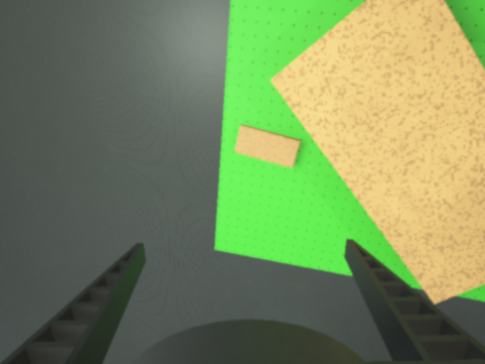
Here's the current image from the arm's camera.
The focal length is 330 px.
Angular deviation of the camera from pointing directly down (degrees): 24
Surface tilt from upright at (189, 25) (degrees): 90
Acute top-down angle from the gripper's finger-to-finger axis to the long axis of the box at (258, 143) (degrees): 14
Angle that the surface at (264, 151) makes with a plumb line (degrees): 90
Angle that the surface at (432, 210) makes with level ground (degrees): 0
